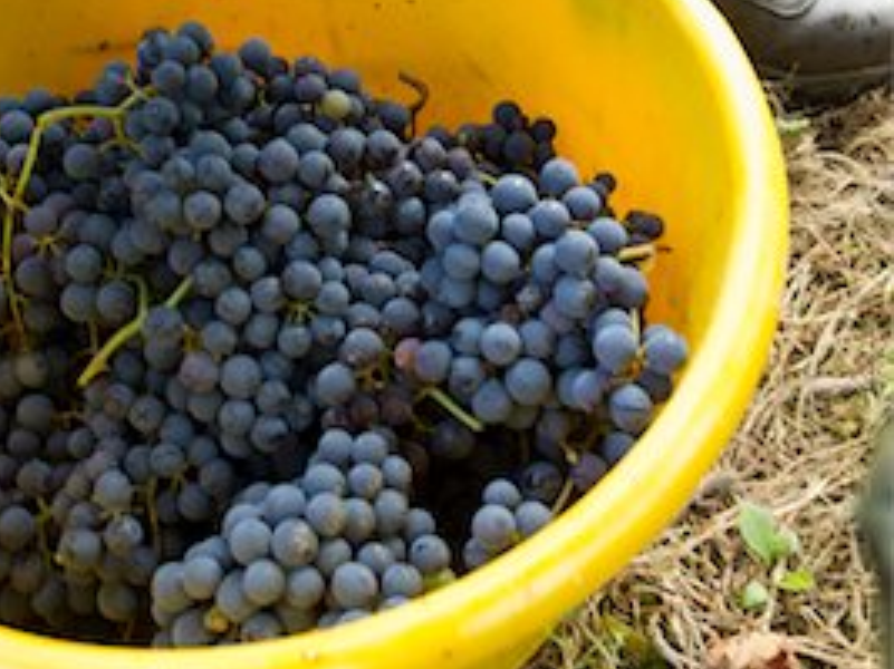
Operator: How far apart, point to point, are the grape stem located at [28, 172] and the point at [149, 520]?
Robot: 0.136 meters
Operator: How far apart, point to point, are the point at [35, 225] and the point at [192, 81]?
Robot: 0.079 meters
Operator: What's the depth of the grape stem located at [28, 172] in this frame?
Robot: 1.002 meters
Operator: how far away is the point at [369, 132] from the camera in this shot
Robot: 1.030 meters
